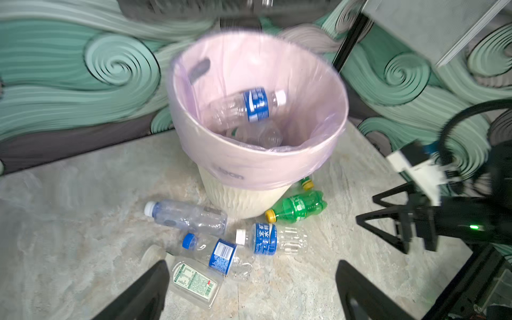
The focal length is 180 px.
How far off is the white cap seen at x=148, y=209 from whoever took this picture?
approximately 40.1 centimeters
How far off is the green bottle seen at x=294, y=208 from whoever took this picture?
approximately 43.2 centimeters
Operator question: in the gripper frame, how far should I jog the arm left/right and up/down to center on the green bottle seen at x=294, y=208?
right 10.5 centimeters / down 19.4 centimeters
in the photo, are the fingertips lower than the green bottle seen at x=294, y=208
yes
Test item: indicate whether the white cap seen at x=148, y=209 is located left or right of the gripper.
left
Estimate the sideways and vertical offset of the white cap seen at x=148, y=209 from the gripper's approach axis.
left 22.8 centimeters / down 17.6 centimeters
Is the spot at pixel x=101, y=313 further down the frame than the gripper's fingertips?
yes
